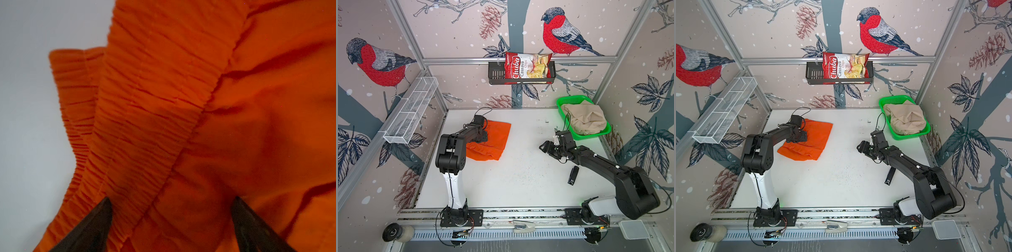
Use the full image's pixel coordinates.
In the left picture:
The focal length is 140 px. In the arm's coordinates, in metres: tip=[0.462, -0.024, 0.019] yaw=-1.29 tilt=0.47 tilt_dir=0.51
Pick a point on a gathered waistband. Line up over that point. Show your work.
Gathered waistband: pixel (143, 98)
Where the gripper would land: (168, 204)
Offset right in the picture ~ -0.015 m
Offset up in the picture ~ 0.065 m
Picture right, in the arm's axes = (cos(yaw), sin(yaw)) = (cos(-1.29), sin(-1.29)) = (0.277, -0.961)
Picture up, in the arm's axes = (-sin(yaw), cos(yaw)) = (0.961, 0.277)
Move = offset right * picture right + offset up * picture up = -0.015 * (0.277, -0.961) + 0.065 * (0.961, 0.277) = (0.058, 0.032) m
Goal = tip + move = (0.462, -0.024) + (0.058, 0.032) = (0.520, 0.008) m
Distance to move = sqrt(0.058**2 + 0.032**2) = 0.066 m
Lined up before the move (within 0.02 m)? 0.066 >= 0.02, so no
